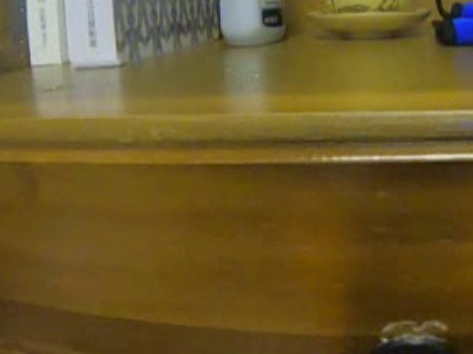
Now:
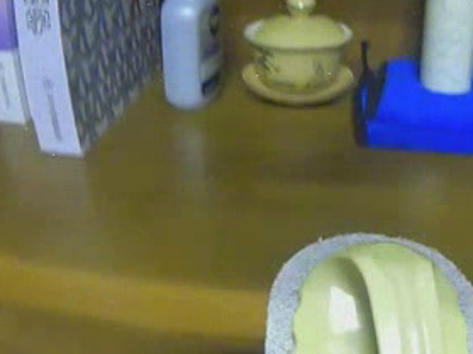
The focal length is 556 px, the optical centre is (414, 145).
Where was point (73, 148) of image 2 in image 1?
[109, 55]
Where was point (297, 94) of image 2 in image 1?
[369, 13]
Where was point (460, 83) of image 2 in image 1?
out of view
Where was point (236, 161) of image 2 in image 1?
[300, 54]
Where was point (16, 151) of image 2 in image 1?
[44, 72]
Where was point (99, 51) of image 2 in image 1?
out of view
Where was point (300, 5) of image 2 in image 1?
out of view
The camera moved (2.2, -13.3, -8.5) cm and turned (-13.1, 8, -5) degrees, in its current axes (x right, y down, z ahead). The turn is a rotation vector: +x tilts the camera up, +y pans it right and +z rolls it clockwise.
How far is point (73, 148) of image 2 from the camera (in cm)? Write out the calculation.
Match in image 1: (109, 55)
Lens distortion: too large to triangulate
Estimated depth ≈ 31.4 cm
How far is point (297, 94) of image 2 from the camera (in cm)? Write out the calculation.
Match in image 1: (369, 13)
Lens distortion: too large to triangulate
Estimated depth ≈ 40.2 cm
